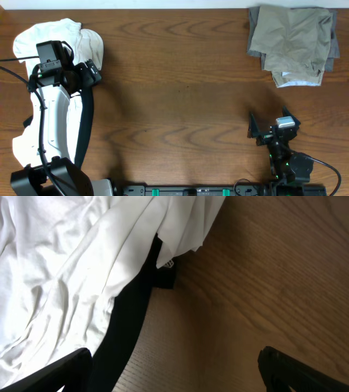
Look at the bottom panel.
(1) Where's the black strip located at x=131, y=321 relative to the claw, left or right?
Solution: Left for the black strip located at x=131, y=321.
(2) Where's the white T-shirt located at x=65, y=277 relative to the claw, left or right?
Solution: Left for the white T-shirt located at x=65, y=277.
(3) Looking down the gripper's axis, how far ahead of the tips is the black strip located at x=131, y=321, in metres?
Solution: Approximately 0.124 metres.
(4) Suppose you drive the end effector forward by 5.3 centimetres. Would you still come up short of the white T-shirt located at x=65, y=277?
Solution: Yep.
